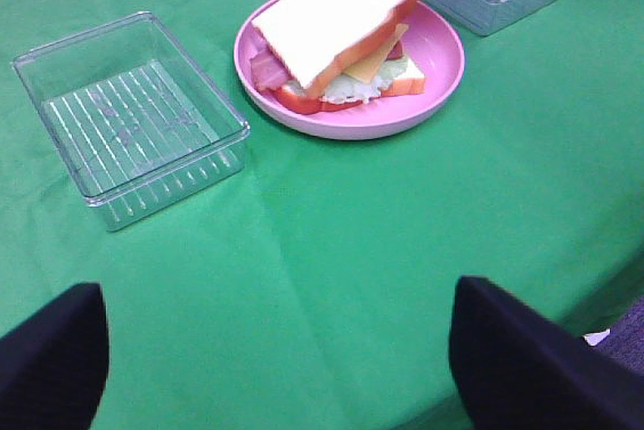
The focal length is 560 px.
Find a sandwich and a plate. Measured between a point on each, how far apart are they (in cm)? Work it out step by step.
Sandwich: at (331, 54), depth ≈ 46.3 cm
Plate: at (432, 42), depth ≈ 54.6 cm
Gap across the image ≈ 11.0 cm
Depth gap = 54.6 − 46.3 = 8.3 cm
Total distance = √(gap across the image² + depth gap²) = √(11.0² + 8.3²) = 13.8 cm
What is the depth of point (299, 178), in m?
0.461
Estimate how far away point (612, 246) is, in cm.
41.6
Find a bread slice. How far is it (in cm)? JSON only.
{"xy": [331, 22], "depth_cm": 47.1}
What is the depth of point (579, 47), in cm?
56.5
